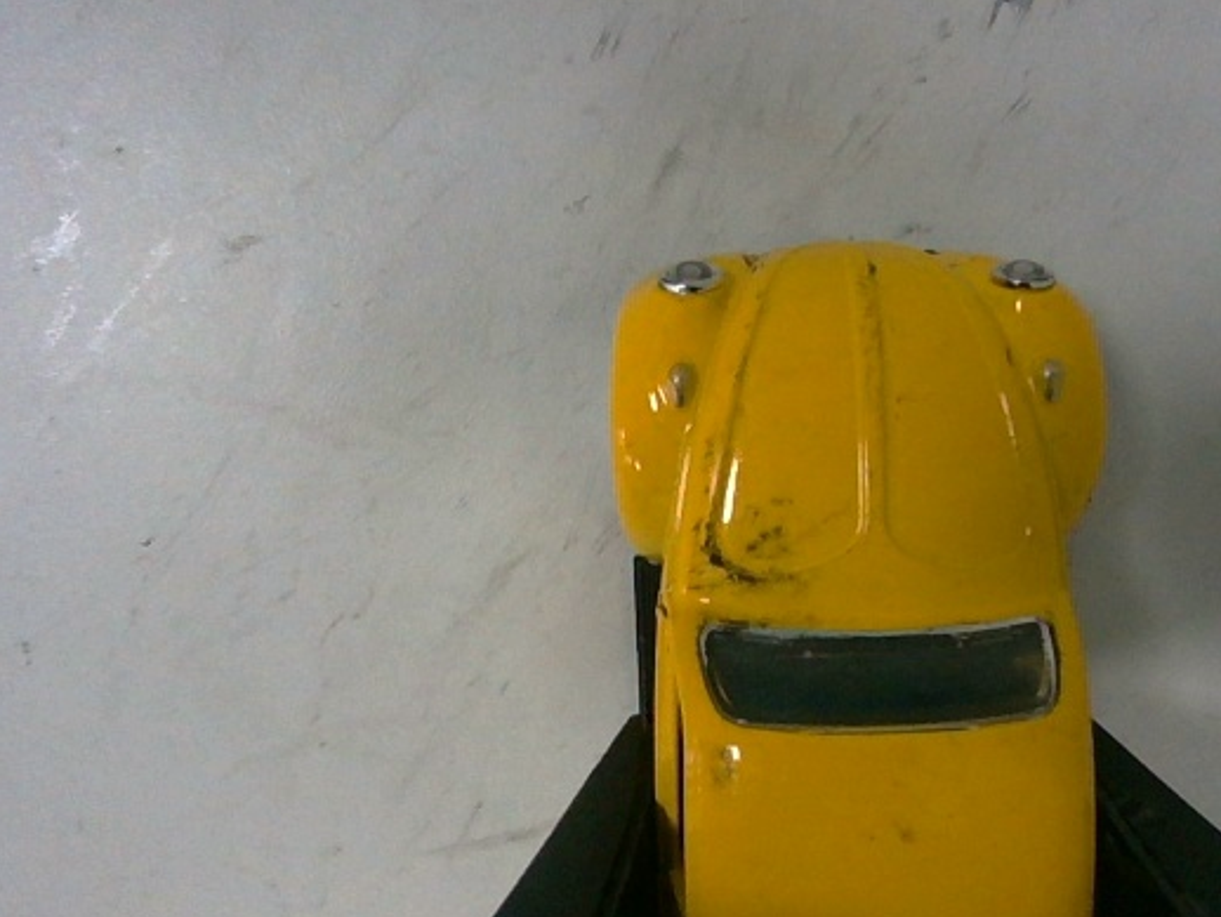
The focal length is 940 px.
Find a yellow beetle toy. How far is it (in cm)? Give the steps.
Position in the image: (870, 658)
Edge pixels: (656, 662), (1083, 662)
Size in pixels = 1083 - 656 = 427 px
True size: about 3.6 cm
Distance = focal length * true size / size in pixels = 940 * 3.6 / 427 = 7.9 cm
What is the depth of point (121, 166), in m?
0.10
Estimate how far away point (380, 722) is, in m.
0.11
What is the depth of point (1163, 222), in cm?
10.4
